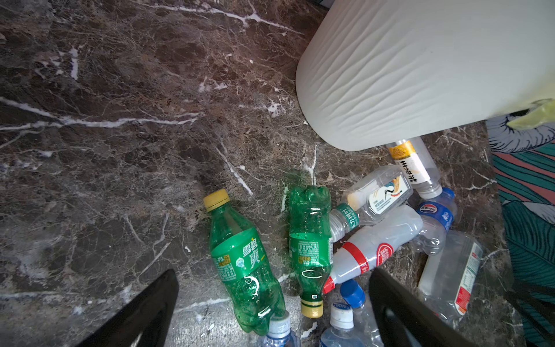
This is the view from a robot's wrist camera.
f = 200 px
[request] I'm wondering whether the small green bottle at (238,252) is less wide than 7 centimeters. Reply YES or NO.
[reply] YES
